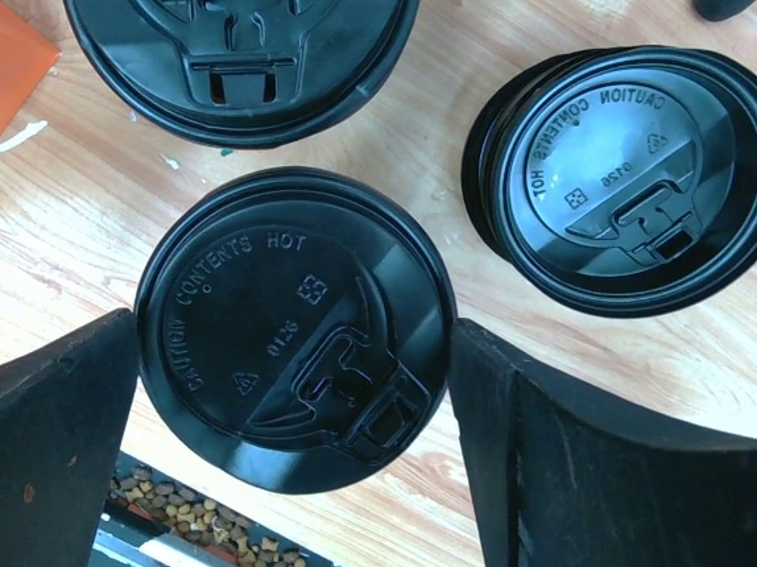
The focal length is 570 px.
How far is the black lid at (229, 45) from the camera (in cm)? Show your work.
True span ≈ 7.7 cm
Endpoints: (82, 45), (404, 45)
Apparent span = 404 - 82 = 322 px
Depth = focal length · true span / apparent span = 570 · 7.7 / 322 = 13.6 cm
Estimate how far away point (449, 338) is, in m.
0.143
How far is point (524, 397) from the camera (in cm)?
9.3
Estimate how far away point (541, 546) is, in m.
0.085
